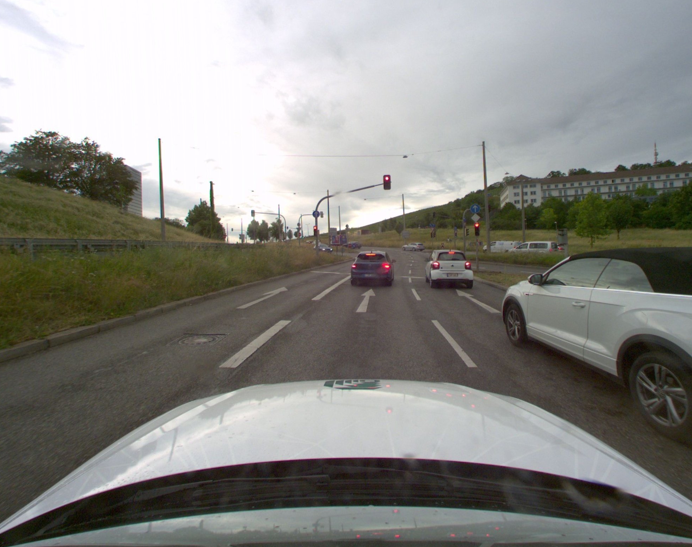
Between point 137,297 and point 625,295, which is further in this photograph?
point 137,297

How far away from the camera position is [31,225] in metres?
24.0

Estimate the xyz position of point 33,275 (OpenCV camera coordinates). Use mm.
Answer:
(-6447, 29, 7108)

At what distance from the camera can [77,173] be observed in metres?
44.4

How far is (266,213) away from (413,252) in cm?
2343

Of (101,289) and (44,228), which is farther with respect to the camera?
(44,228)

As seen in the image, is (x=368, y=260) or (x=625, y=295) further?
(x=368, y=260)

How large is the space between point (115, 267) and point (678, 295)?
11.6 m

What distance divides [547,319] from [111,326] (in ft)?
25.2

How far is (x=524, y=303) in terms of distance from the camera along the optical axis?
16.6 ft

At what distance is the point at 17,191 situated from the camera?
30581 mm

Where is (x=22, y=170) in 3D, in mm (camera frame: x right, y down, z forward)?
(-38550, -12147, 40174)

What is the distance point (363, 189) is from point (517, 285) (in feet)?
69.1

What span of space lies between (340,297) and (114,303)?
605 centimetres

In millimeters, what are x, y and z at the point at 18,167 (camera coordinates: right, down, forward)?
(-42009, -13498, 43287)

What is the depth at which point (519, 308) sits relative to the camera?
17.3 ft

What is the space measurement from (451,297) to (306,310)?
491 cm

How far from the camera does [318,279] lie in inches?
684

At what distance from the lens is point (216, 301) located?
10.4 metres

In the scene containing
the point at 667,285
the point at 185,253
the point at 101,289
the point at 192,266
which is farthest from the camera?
the point at 185,253

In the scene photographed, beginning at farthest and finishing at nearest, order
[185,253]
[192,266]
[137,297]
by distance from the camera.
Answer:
1. [185,253]
2. [192,266]
3. [137,297]

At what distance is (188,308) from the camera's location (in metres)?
8.96

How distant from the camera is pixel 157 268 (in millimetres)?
10597
